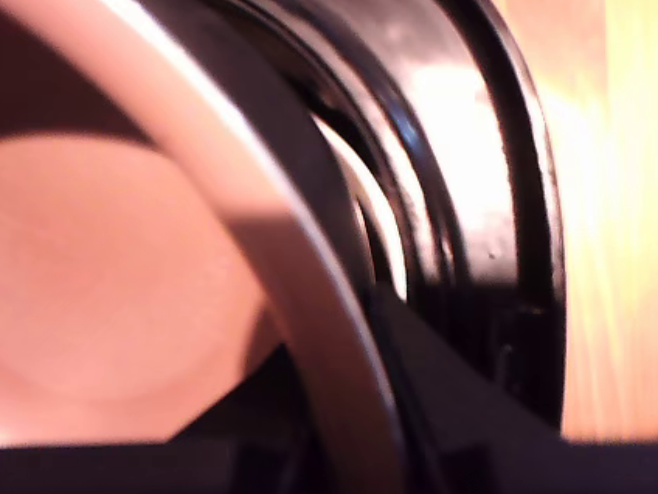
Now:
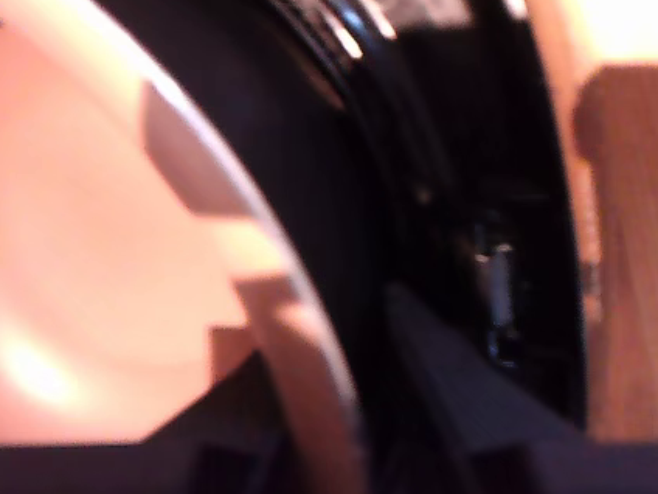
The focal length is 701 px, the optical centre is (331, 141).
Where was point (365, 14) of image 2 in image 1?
[416, 133]
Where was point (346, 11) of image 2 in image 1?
[405, 129]
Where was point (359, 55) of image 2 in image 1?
[404, 163]
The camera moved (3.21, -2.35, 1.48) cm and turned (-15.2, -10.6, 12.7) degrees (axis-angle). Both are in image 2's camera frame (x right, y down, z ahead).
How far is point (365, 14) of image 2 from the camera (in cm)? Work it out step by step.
Same point in image 1: (416, 133)
Lens distortion: small
With the camera's turn undone = (416, 133) rotated by (15.2, 10.6, -12.7) degrees = (533, -97)
Shift in x = 533 − 365 = 168 px
Pixels from centre = 533 − 331 = 202 px
Depth = (focal length × move right − pixels from centre × move ahead) ÷ shift = (701 × 3.21 − 202 × 1.48) ÷ 168 = (2250.21 − 298.96) ÷ 168 = 1951.25 ÷ 168 = 11.6 cm
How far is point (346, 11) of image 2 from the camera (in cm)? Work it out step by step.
Same point in image 1: (405, 129)
Lens distortion: small
With the camera's turn undone = (405, 129) rotated by (15.2, 10.6, -12.7) degrees = (520, -99)
Shift in x = 520 − 346 = 174 px
Pixels from centre = 520 − 331 = 189 px
Depth = (focal length × move right − pixels from centre × move ahead) ÷ shift = (701 × 3.21 − 189 × 1.48) ÷ 174 = (2250.21 − 279.72) ÷ 174 = 1970.49 ÷ 174 = 11.3 cm
